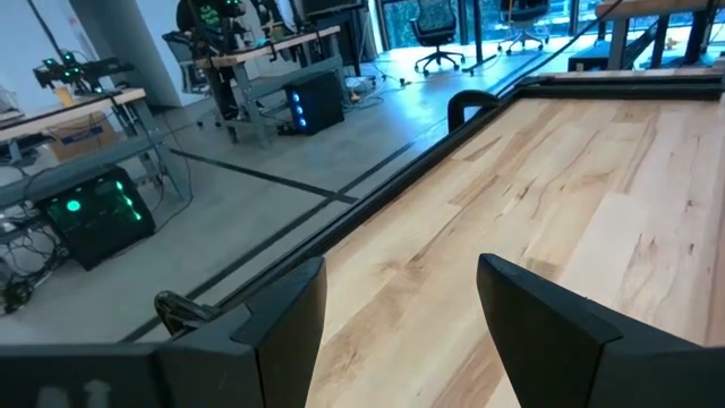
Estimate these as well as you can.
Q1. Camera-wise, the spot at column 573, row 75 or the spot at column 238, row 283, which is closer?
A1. The spot at column 573, row 75

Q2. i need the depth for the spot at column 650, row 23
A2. Around 7.5 feet

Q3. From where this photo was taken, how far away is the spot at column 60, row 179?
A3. Around 6.8 feet

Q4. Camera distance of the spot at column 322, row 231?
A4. Around 1.4 feet

